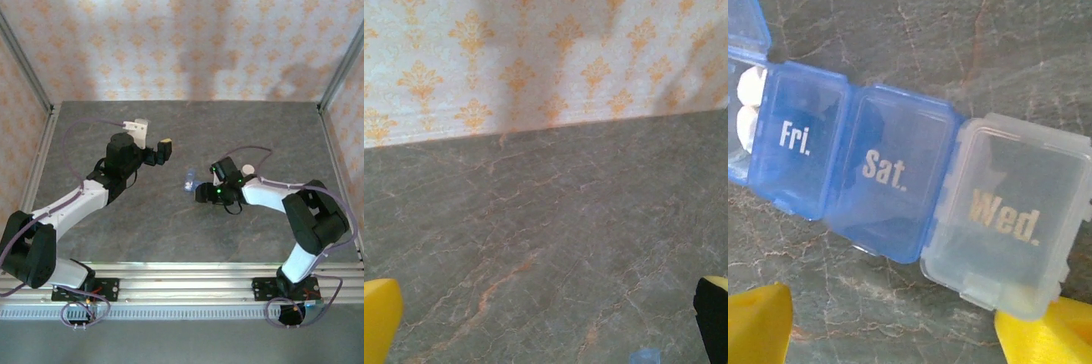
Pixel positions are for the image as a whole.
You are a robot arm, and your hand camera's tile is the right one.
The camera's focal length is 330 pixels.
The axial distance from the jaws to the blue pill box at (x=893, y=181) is 0.006 m.
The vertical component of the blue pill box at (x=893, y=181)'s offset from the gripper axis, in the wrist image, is 0.035 m up.
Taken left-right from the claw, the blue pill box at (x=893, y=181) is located 0.001 m left.
